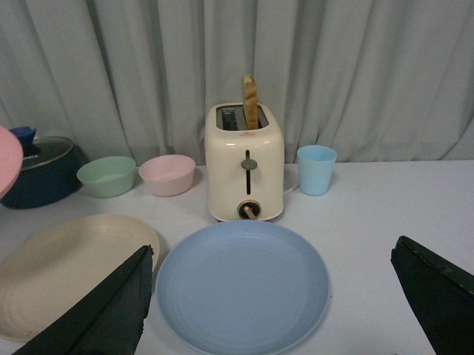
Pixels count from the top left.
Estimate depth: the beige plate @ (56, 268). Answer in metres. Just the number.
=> 0.436
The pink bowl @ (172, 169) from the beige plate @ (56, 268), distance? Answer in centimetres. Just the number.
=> 30.8
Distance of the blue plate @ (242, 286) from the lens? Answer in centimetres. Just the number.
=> 39.9
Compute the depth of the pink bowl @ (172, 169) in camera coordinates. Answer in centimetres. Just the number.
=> 67.2
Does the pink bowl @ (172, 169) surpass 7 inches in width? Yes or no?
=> no
